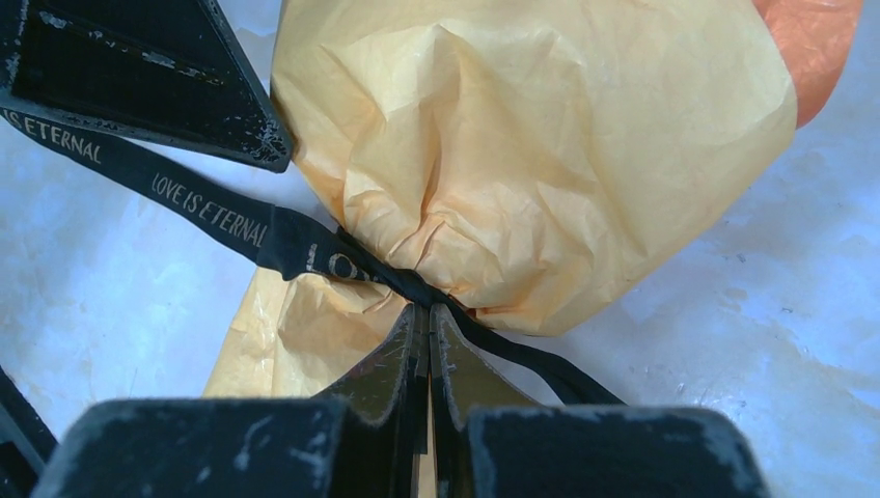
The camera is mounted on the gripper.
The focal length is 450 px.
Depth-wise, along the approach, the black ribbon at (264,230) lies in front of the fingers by 5.4 cm.
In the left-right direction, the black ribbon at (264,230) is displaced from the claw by 7.4 cm to the left.
